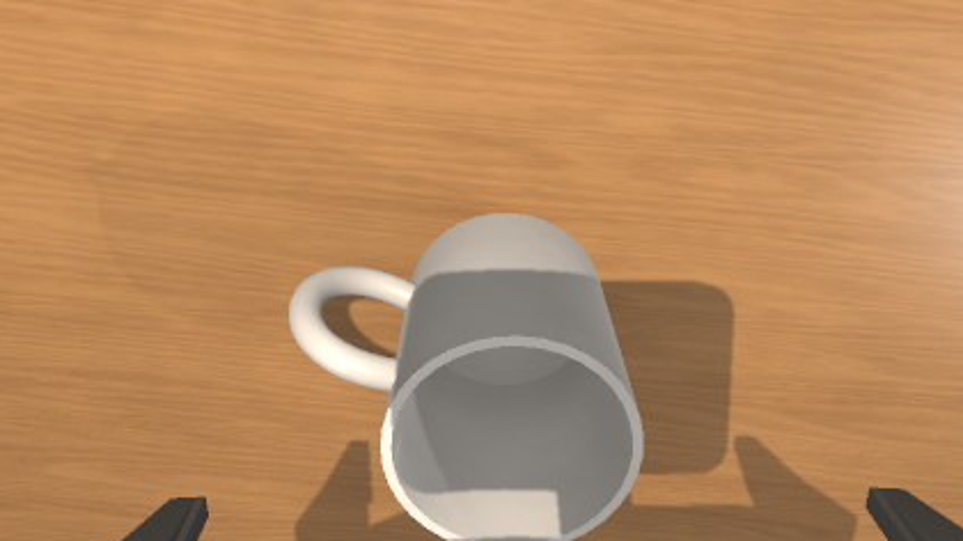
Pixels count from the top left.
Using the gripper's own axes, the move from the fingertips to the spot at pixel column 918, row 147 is 147 mm right, 16 mm up and 179 mm forward.
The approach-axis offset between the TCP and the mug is 163 mm.
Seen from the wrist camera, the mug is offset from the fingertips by 2 mm left.
